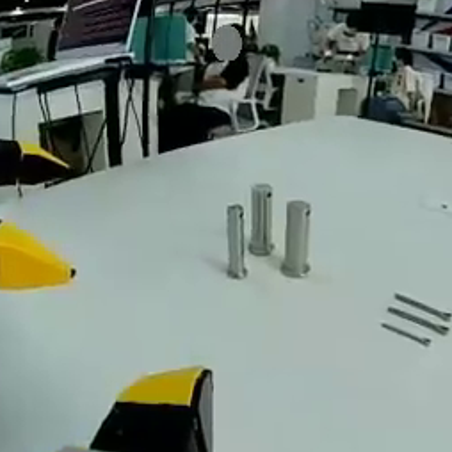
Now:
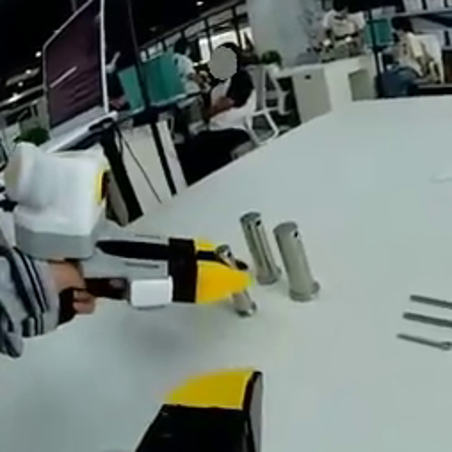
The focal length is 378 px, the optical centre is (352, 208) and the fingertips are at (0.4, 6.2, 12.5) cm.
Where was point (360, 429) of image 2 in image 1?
[342, 398]
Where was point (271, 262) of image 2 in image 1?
[268, 235]
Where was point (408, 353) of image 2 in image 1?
[389, 343]
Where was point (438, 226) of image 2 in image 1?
[423, 244]
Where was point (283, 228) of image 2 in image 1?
[296, 205]
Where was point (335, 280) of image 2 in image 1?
[327, 264]
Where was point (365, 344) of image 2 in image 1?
[349, 328]
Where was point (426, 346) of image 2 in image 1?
[407, 338]
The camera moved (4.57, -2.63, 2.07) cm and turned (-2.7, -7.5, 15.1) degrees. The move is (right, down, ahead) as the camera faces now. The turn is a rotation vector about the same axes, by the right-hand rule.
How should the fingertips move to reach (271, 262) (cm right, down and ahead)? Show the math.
Same point in image 1: (268, 235)
Lens distortion: small
With the camera's turn undone = (268, 235) rotated by (2.7, 7.5, -15.1) degrees = (326, 231)
Shift in x = 326 - 271 = 55 px
Pixels from centre = 326 - 352 = -26 px
Depth = (focal length * move right - pixels from centre * move ahead) / shift = (378 * 4.57 - (-26) * 2.07) / 55 = (1727.46 - (-53.82)) / 55 = 1781.28 / 55 = 32.4 cm
Right of the camera: about -7.1 cm
Down from the camera: about 4.7 cm
Offset = (right, down, depth) - fingertips = (-7.1, 4.7, 32.4) - (0.4, 6.2, 12.5) = (-7.5, -1.5, 19.9) cm
Between the fingers? no
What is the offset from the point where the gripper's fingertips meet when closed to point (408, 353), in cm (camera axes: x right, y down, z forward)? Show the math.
Same point in image 1: (389, 343)
Lens distortion: noticeable, but triangulation still works here
With the camera's turn undone = (389, 343) rotated by (2.7, 7.5, -15.1) degrees = (471, 306)
Shift in x = 471 - 408 = 63 px
Pixels from centre = 471 - 352 = 119 px
Depth = (focal length * move right - pixels from centre * move ahead) / shift = (378 * 4.57 - 119 * 2.07) / 63 = (1727.46 - 246.33) / 63 = 1481.13 / 63 = 23.5 cm
Right of the camera: about 3.7 cm
Down from the camera: about 9.6 cm
Offset = (right, down, depth) - fingertips = (3.7, 9.6, 23.5) - (0.4, 6.2, 12.5) = (3.3, 3.4, 11.0) cm
Between the fingers? no
